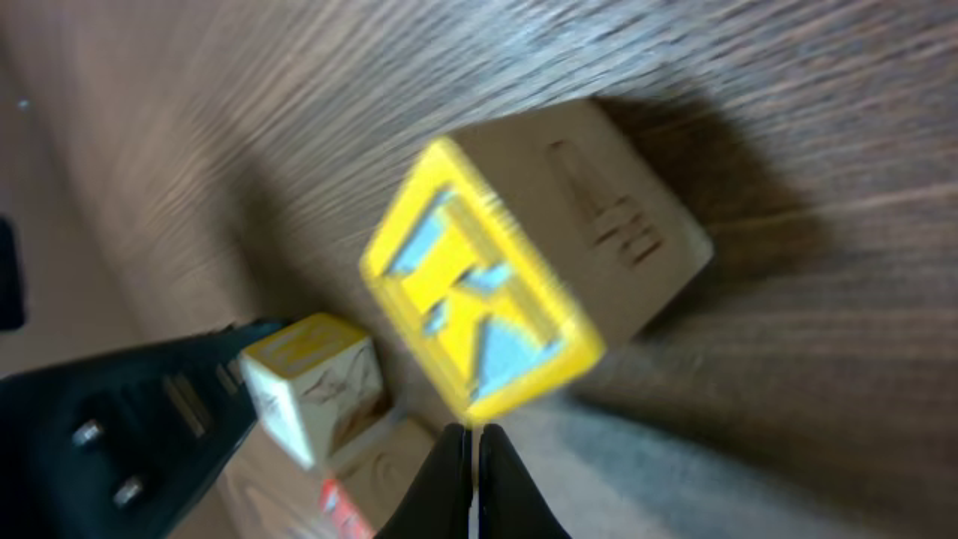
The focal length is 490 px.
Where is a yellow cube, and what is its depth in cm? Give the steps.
Position in the image: (536, 247)
Endpoints: (437, 138), (602, 352)
Apparent size = √((602 − 437)² + (352 − 138)²) = 270 px
Physical size ≈ 2.9 cm
Depth = focal length × physical size / apparent size = 490 × 2.9 / 270 = 5.3 cm
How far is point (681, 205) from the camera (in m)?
0.07
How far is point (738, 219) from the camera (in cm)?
6.3
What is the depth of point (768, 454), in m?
0.07
